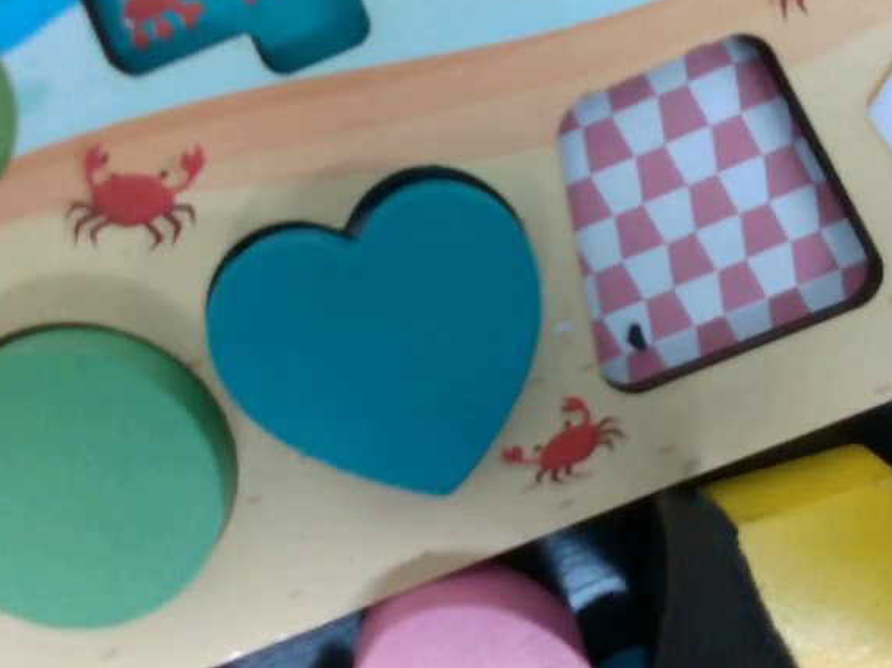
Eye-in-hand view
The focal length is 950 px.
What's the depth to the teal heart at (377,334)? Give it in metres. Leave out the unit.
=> 0.103
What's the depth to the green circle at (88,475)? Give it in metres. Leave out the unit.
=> 0.106
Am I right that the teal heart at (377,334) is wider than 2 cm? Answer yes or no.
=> Yes.
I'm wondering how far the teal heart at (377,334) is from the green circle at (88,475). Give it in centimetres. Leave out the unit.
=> 3.5
